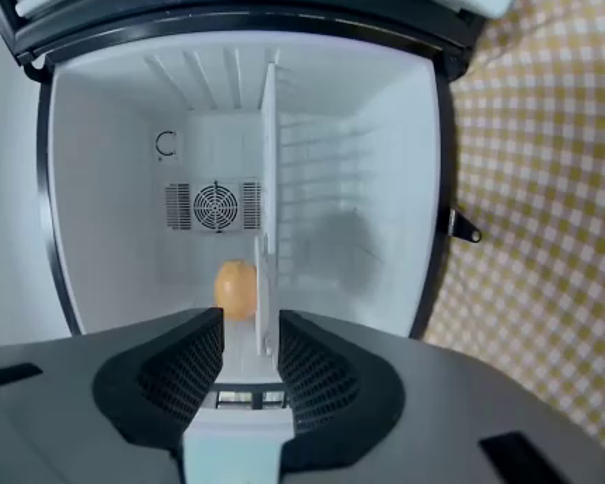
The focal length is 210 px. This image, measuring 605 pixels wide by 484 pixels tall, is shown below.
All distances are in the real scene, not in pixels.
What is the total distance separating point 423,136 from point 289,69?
167mm

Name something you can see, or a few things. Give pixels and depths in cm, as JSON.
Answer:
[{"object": "orange food", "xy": [235, 288], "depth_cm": 24.0}]

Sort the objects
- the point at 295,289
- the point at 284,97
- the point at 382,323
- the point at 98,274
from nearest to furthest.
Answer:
the point at 98,274, the point at 284,97, the point at 382,323, the point at 295,289

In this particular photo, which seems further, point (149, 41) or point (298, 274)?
point (298, 274)

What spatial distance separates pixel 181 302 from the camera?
36.3 centimetres

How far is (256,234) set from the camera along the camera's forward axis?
0.39 m

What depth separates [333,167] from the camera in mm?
392

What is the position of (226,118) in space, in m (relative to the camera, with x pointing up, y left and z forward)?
(0.215, 0.124, 0.312)

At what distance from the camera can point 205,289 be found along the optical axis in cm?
39.2

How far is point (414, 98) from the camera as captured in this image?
213 millimetres

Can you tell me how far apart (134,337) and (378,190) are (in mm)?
333

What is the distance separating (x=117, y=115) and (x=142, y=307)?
318 millimetres

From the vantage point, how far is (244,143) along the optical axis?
0.34m

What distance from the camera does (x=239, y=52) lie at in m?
0.15

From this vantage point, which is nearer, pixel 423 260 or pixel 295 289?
pixel 423 260

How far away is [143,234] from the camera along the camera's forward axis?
0.30 m

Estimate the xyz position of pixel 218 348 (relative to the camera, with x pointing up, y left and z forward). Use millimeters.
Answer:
(-56, 40, 99)

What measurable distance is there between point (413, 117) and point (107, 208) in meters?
0.41
